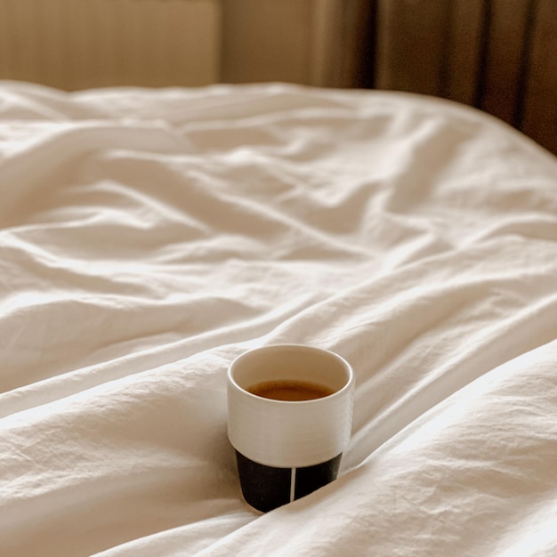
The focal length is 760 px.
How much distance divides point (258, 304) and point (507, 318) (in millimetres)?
230

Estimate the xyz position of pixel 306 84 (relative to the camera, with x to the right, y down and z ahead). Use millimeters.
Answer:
(93, -646, 2541)

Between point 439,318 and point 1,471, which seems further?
point 439,318

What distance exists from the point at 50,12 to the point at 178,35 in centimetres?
37

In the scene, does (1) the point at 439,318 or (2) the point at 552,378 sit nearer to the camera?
(2) the point at 552,378

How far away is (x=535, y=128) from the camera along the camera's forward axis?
5.02 feet

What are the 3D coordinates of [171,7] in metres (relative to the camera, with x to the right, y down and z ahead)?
(-0.31, -0.80, 2.24)

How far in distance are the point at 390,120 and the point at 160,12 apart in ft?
4.03

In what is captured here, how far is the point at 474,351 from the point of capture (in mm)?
620

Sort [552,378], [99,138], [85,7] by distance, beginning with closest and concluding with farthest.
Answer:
[552,378] < [99,138] < [85,7]

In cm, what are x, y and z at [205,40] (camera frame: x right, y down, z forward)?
(-22, -72, 231)

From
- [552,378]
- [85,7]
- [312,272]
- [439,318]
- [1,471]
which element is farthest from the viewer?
[85,7]

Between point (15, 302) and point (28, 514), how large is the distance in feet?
0.87

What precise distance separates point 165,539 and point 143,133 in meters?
0.73

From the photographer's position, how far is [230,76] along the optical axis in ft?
8.34

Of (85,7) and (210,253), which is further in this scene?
(85,7)

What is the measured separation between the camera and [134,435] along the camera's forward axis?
50 cm

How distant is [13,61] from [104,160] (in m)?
1.39

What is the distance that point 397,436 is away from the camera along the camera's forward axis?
0.52 metres

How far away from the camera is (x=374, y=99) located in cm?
136

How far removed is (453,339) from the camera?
0.65 metres

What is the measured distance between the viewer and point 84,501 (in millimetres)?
459

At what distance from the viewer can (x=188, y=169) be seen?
0.99m
